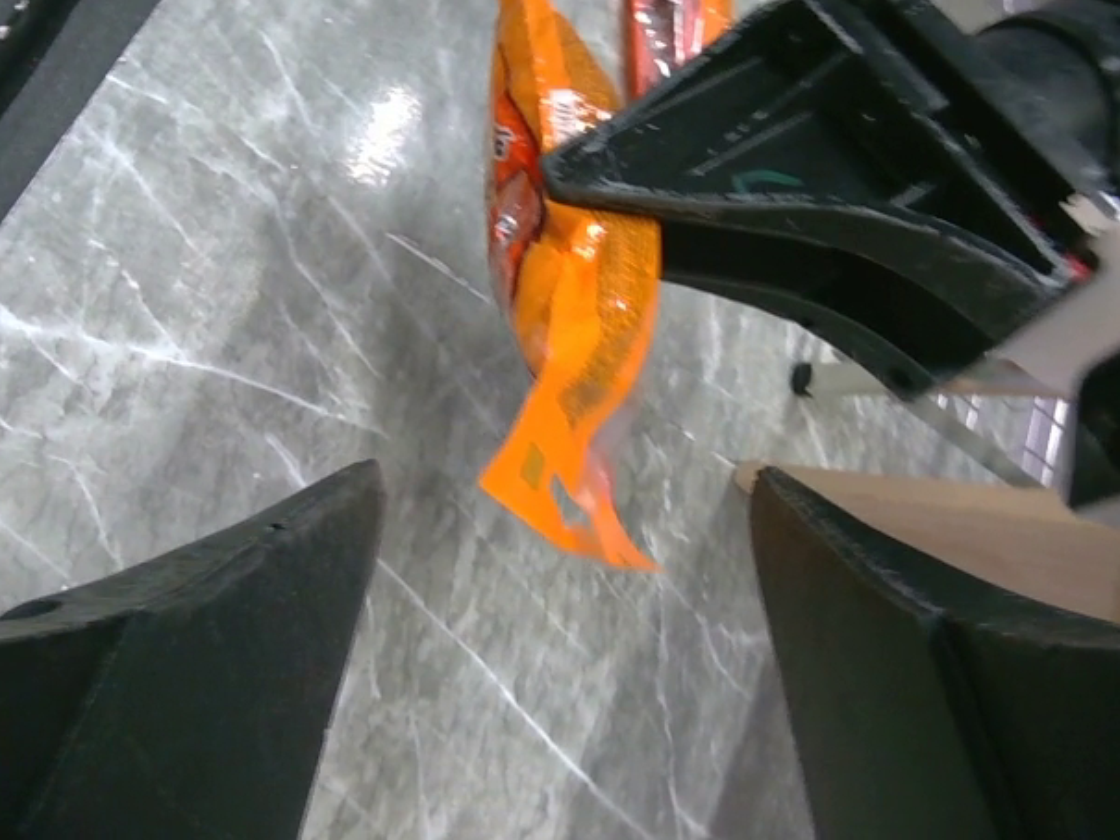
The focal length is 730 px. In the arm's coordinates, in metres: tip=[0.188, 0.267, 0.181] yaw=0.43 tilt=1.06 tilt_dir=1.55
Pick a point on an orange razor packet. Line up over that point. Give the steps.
Orange razor packet: pixel (574, 271)
Where the gripper would land: (557, 482)
Offset right in the image ≈ 0.011 m
Offset up in the image ≈ 0.046 m
Image right, in the arm's axes = (cos(yaw), sin(yaw)) = (cos(0.43), sin(0.43)) = (0.909, 0.417)
Image up, in the arm's axes = (-sin(yaw), cos(yaw)) = (-0.417, 0.909)
Move = offset right × image right + offset up × image up = 0.011 × (0.909, 0.417) + 0.046 × (-0.417, 0.909) = (-0.009, 0.046) m
Goal = tip + move = (0.188, 0.267) + (-0.009, 0.046) = (0.179, 0.313) m
Length of the move = √((-0.009)² + 0.046²) = 0.047 m
Already lined up (within 0.02 m)? 0.047 ≥ 0.02, so no
